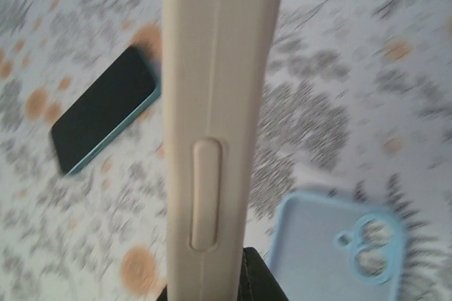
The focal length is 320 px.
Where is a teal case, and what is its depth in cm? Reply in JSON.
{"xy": [335, 262], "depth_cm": 20.1}
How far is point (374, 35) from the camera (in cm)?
22.2
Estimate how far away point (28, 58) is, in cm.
42.5
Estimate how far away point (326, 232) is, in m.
0.208
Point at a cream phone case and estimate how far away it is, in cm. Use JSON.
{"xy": [220, 8], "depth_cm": 4.0}
